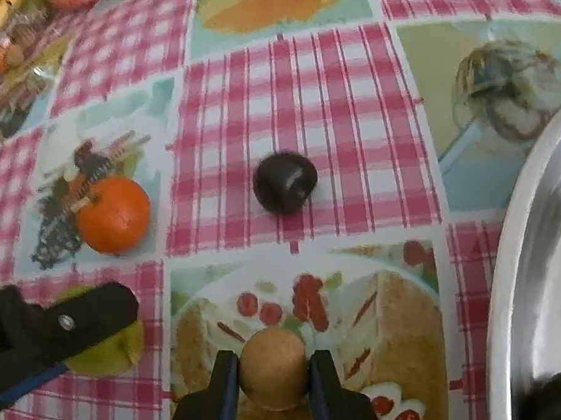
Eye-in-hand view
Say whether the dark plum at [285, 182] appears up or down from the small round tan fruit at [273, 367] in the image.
Up
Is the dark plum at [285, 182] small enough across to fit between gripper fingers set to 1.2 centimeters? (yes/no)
No
